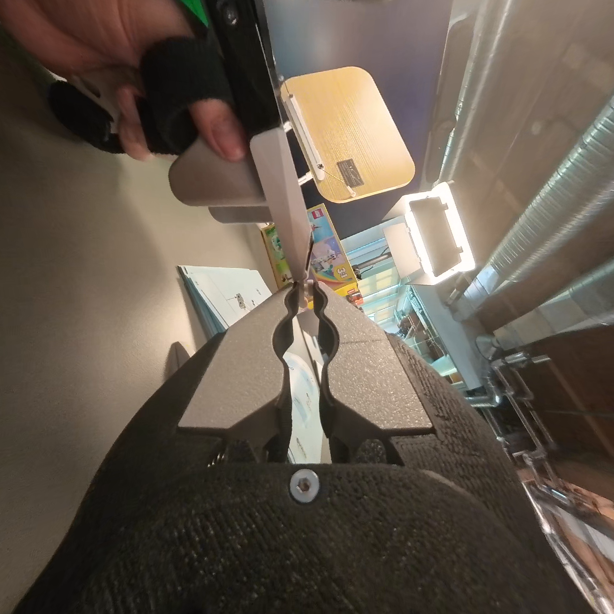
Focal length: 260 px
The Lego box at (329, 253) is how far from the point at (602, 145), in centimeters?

I'd say 227.3 cm.

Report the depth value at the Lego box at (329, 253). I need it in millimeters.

Close to 491 mm.

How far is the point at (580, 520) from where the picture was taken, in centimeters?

Maybe 311.0 cm.

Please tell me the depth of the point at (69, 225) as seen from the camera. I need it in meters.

Depth: 0.117 m.

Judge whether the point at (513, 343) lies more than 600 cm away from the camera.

nope

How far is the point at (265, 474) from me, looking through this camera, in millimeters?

About 52 mm from the camera.

